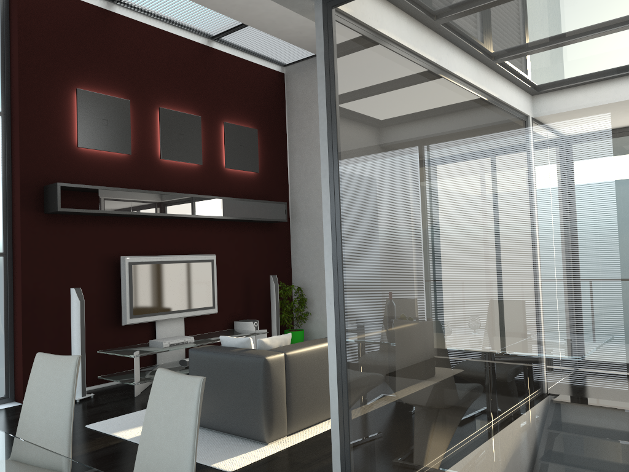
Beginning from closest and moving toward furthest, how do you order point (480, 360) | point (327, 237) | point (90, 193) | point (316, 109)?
point (480, 360) < point (327, 237) < point (90, 193) < point (316, 109)

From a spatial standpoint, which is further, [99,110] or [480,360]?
[99,110]

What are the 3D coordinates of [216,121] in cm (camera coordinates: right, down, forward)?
(-142, -166, 788)

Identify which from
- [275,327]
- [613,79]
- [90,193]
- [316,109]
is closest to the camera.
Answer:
[613,79]

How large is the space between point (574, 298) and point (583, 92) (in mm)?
763

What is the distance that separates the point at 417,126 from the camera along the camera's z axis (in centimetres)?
245

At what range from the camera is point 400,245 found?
250 centimetres

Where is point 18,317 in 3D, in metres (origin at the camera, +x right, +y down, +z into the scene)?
(-3.10, 0.85, 5.71)

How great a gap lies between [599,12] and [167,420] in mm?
2160

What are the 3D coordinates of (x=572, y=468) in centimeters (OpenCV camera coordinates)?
(96, 86, 203)

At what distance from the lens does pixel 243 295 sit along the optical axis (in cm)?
809

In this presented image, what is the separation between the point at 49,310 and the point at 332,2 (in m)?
4.73

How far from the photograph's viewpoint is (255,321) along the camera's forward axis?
7751mm

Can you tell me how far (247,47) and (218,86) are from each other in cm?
84

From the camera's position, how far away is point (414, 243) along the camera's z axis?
2.45 metres

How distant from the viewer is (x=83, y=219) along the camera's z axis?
623cm

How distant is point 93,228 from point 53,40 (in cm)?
214

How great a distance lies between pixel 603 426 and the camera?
1961 millimetres

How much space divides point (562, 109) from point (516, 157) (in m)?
0.24

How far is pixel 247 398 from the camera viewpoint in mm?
4119

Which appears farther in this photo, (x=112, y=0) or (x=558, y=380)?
(x=112, y=0)

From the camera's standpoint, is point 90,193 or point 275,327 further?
point 275,327

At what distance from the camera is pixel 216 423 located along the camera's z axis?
4.35m
